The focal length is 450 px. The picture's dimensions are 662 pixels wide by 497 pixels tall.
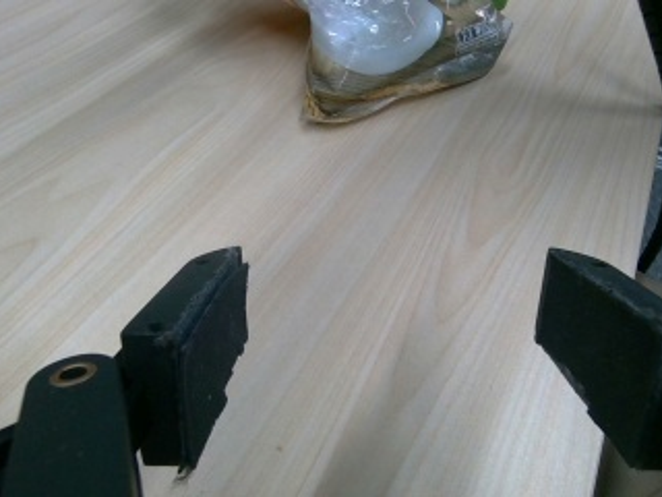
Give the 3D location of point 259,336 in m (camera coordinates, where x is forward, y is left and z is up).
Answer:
(0.172, 0.027, -0.033)

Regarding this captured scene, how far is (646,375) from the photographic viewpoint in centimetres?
6.7

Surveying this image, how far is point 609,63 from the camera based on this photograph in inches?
11.38

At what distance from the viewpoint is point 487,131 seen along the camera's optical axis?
0.804ft

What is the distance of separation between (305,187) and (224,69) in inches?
4.39

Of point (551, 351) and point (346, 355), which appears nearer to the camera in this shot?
point (551, 351)

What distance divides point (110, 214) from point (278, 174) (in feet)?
0.257

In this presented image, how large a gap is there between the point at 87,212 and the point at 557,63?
293 millimetres

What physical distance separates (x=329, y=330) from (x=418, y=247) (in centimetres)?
5.6

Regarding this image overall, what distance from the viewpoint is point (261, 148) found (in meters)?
0.234

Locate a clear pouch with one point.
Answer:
(396,40)

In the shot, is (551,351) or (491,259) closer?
(551,351)

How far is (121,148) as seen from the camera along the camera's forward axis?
23.3 cm

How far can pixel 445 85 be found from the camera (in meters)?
0.262

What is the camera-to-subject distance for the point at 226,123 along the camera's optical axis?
0.246 metres

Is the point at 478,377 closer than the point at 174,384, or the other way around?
the point at 174,384

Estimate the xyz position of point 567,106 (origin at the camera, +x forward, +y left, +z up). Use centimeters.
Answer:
(26.0, -14.2, 8.5)

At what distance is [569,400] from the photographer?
6.15 inches
